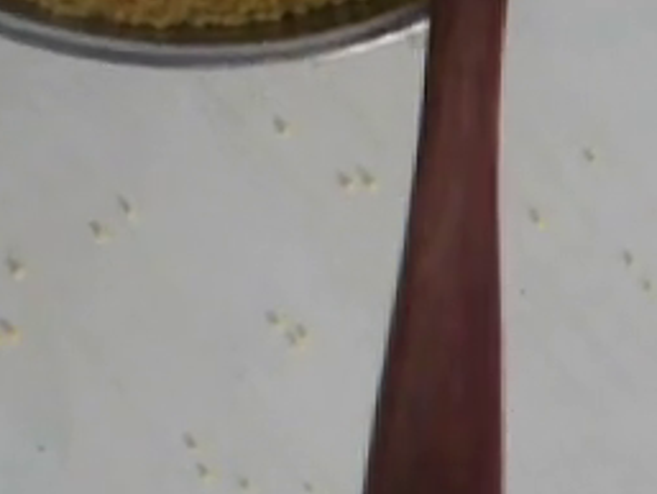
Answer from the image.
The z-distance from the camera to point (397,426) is 0.105 m.
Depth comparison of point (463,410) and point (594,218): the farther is point (594,218).
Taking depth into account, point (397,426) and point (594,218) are 0.132 m apart.
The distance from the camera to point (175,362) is 0.218 m.
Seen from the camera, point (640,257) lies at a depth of 0.231 m.
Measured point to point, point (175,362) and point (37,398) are 0.023 m apart.
